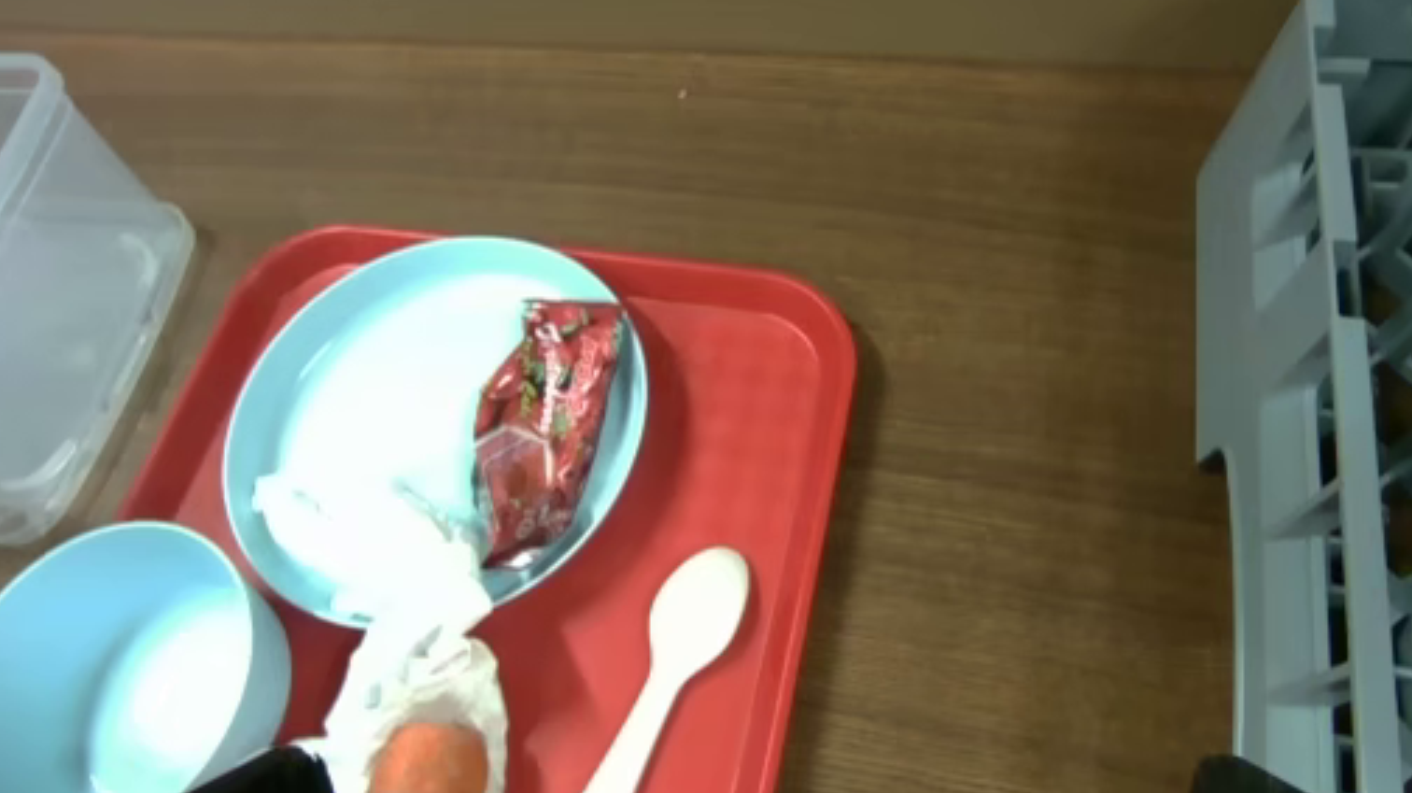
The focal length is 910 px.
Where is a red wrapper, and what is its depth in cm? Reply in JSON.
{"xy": [542, 410], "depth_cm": 37.6}
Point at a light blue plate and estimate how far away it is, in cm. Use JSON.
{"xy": [354, 413], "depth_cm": 40.6}
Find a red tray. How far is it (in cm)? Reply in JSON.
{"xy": [746, 337], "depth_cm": 40.1}
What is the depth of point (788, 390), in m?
0.39
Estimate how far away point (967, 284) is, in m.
0.40
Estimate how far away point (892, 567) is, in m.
0.35
